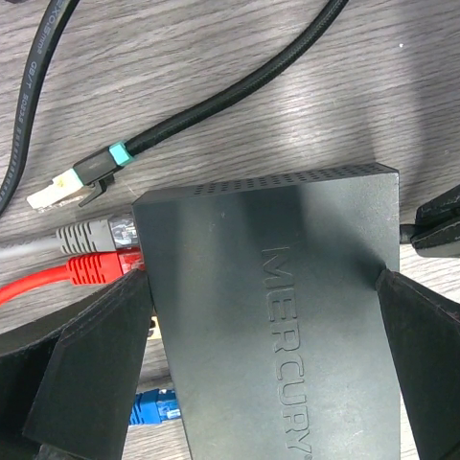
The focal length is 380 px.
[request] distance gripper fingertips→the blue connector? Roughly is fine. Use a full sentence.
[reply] The distance from the fingertips to the blue connector is 8cm.
